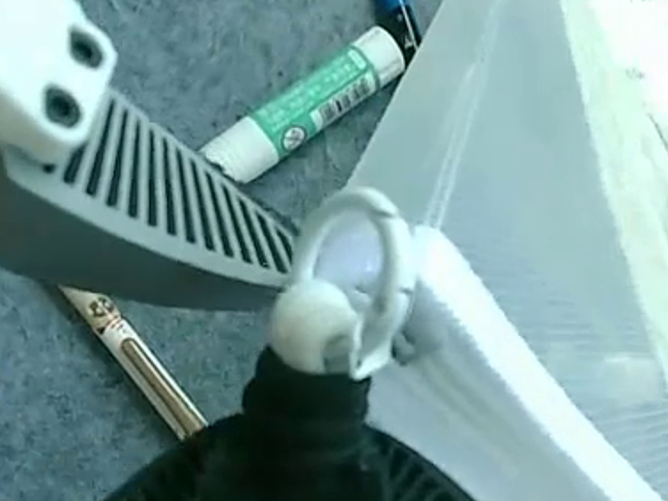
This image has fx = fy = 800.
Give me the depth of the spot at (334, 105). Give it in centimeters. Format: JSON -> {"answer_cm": 30.7}
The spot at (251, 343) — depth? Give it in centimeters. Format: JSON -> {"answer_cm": 28.3}
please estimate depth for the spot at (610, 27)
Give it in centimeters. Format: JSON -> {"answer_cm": 32.6}
